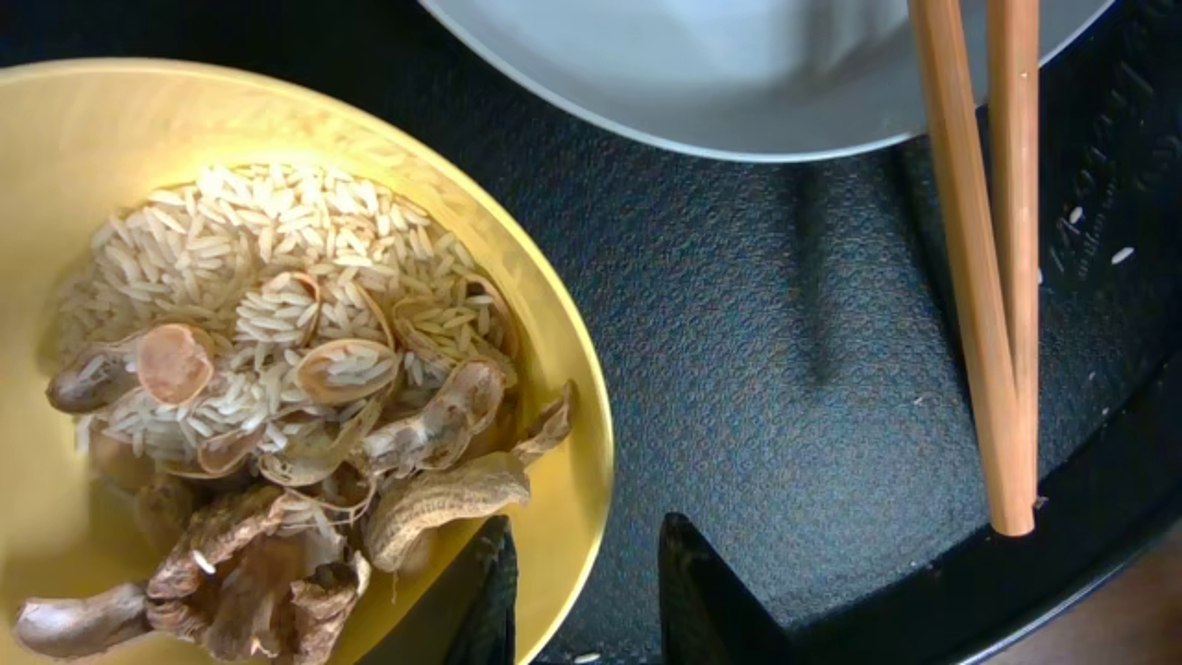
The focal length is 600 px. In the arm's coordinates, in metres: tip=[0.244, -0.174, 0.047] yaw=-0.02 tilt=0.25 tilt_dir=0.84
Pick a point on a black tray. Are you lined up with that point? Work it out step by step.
Black tray: at (752, 274)
Going straight down, the gripper lands at: (571, 491)
Gap right in the picture ≈ 0.050 m
Gap up in the picture ≈ 0.034 m
Picture right, in the arm's axes = (cos(yaw), sin(yaw)) = (cos(-0.02), sin(-0.02)) = (1.000, -0.020)
Picture up, in the arm's axes = (-sin(yaw), cos(yaw)) = (0.020, 1.000)
Move = gap right × picture right + gap up × picture up = 0.050 × (1.000, -0.020) + 0.034 × (0.020, 1.000) = (0.051, 0.033) m
Target = tip + move = (0.244, -0.174) + (0.051, 0.033) = (0.295, -0.141) m
Distance to move = √(0.051² + 0.033²) = 0.061 m
Lined up (within 0.02 m)? 0.061 ≥ 0.02, so no
